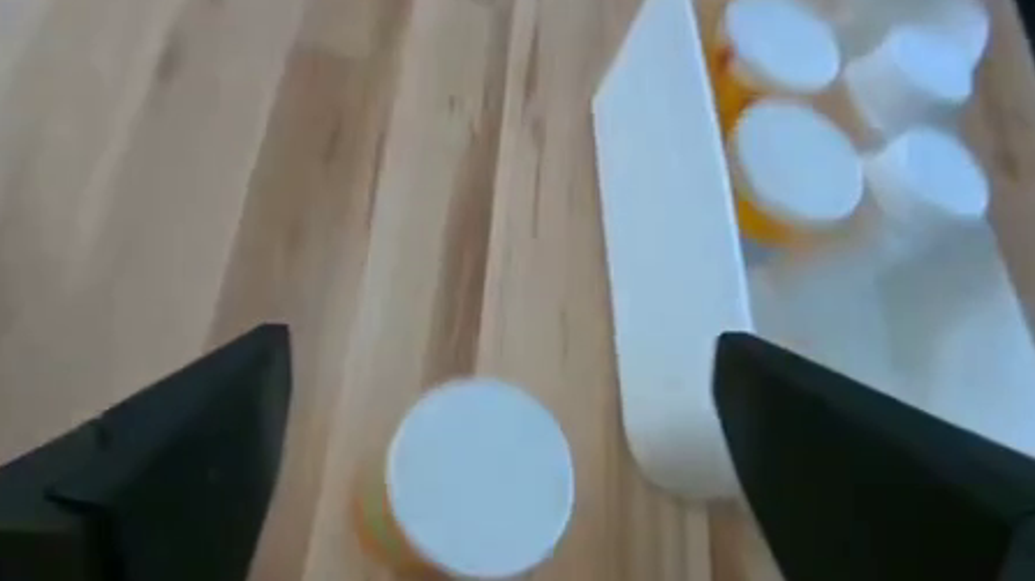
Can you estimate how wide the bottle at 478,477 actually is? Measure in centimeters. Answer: 4.7 centimeters
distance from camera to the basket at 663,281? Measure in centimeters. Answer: 24.8 centimeters
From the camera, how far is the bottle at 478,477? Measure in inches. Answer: 7.1 inches
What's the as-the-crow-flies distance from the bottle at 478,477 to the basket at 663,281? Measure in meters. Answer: 0.103 meters
